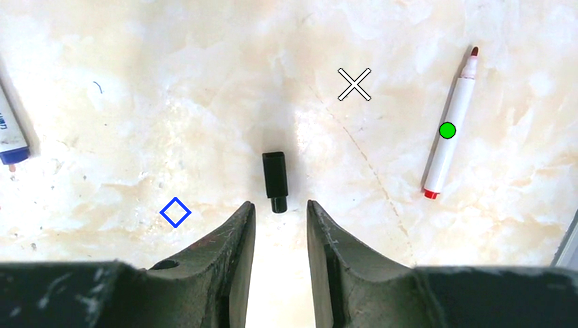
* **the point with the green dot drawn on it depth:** 6.7 in
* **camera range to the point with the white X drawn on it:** 6.4 in
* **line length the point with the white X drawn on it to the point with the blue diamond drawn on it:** 4.9 in
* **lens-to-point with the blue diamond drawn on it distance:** 6.7 in
